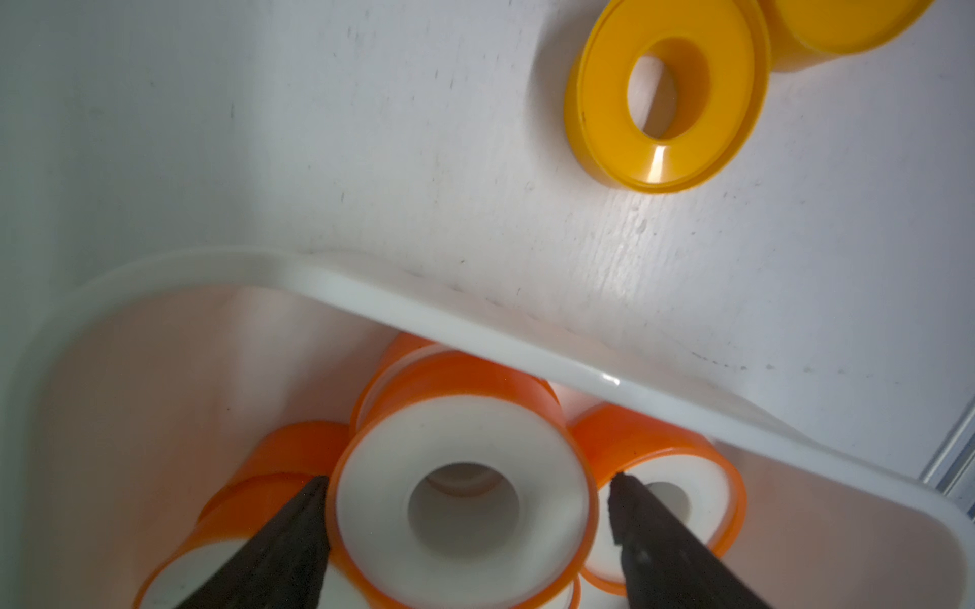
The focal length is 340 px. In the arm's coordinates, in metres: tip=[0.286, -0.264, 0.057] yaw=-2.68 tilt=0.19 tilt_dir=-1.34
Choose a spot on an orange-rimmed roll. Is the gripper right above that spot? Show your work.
Orange-rimmed roll: at (464, 430)
Going straight down, the gripper lands at: (477, 395)
Error right in the image ≈ -0.005 m
Error up in the image ≈ 0.022 m (measured in the arm's xy plane; from this camera angle, the point appears below the landing spot)
Image right, in the arm's axes = (cos(yaw), sin(yaw)) = (cos(-2.68), sin(-2.68)) = (-0.895, -0.445)
Image up, in the arm's axes = (-sin(yaw), cos(yaw)) = (0.445, -0.895)
Move = error right × image right + error up × image up = -0.005 × (-0.895, -0.445) + 0.022 × (0.445, -0.895) = (0.014, -0.017) m
Goal = tip + move = (0.286, -0.264) + (0.014, -0.017) = (0.300, -0.281) m
Distance to move = √(0.014² + (-0.017)²) = 0.022 m
Lined up (within 0.02 m)? 0.022 ≥ 0.02, so no
